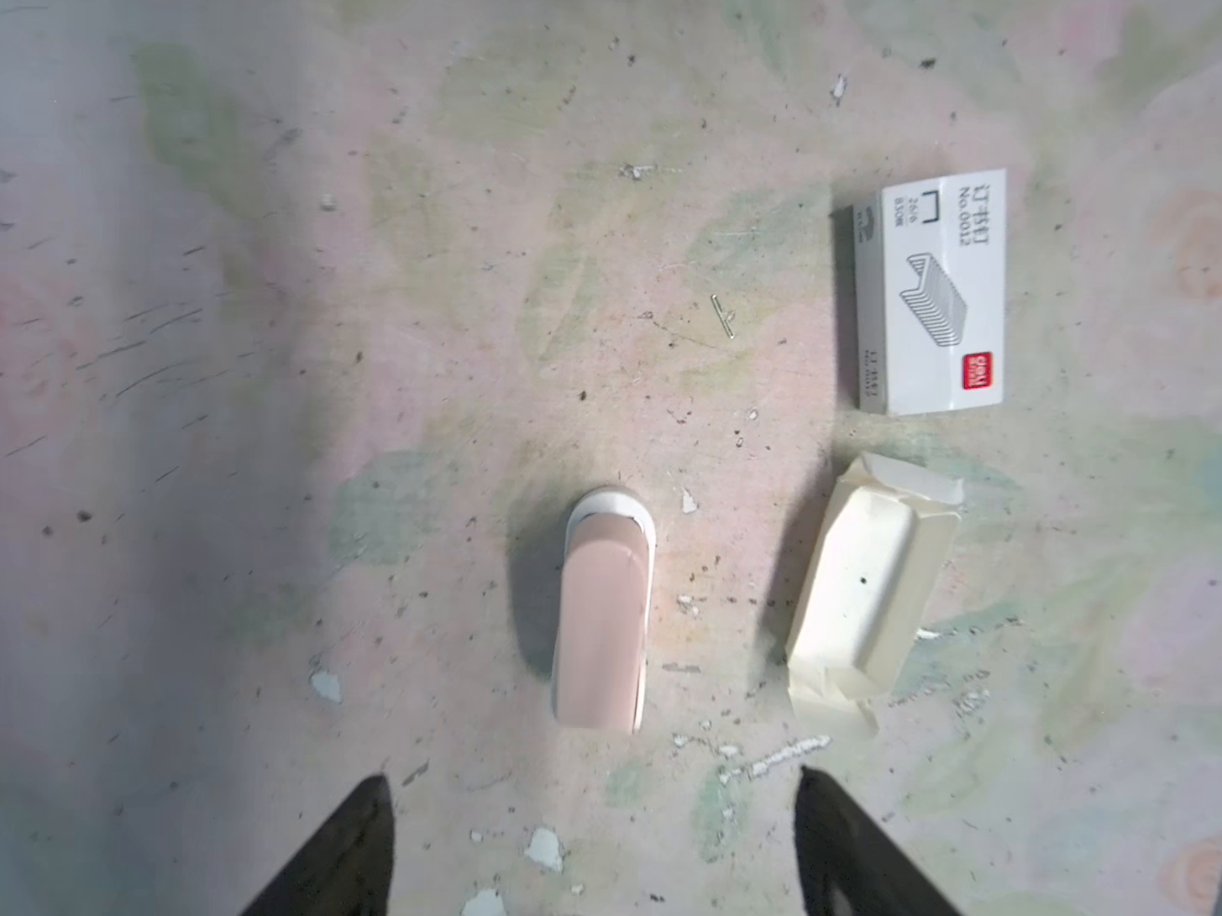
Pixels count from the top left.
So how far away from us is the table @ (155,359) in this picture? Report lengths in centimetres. ~16.9cm
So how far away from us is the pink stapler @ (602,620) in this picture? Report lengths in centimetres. ~15.4cm
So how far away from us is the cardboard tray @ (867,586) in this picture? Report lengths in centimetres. ~16.6cm
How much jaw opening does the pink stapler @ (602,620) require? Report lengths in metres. ~0.024m
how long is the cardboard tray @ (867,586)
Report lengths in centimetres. ~8.0cm
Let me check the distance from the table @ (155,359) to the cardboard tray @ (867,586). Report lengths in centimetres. ~22.0cm
